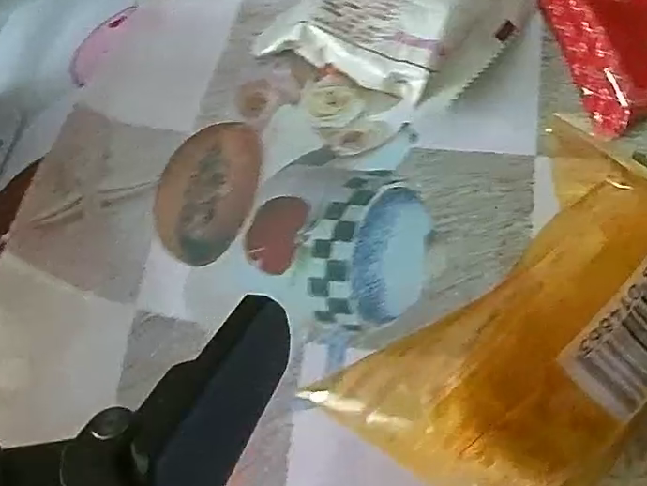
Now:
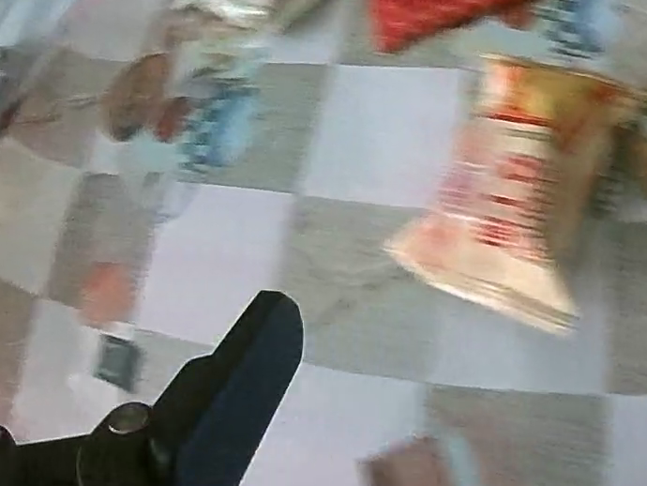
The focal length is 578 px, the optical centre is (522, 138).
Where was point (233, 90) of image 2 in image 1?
[376, 191]
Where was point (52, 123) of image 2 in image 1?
[75, 226]
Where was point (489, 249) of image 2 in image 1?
out of view
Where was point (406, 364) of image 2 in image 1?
out of view
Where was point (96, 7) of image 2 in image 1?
[123, 43]
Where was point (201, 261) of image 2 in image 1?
[382, 472]
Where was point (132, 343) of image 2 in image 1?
out of view
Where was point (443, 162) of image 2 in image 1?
out of view
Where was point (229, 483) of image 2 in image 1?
on the gripper
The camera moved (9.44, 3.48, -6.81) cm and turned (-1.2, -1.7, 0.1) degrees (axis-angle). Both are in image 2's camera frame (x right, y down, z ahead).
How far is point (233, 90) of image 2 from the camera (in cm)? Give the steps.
Match in image 1: (376, 191)
Lens distortion: too large to triangulate
Depth by eye ≈ 24.2 cm
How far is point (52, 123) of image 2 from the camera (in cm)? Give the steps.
Match in image 1: (75, 226)
Lens distortion: too large to triangulate
Depth by eye ≈ 22.2 cm
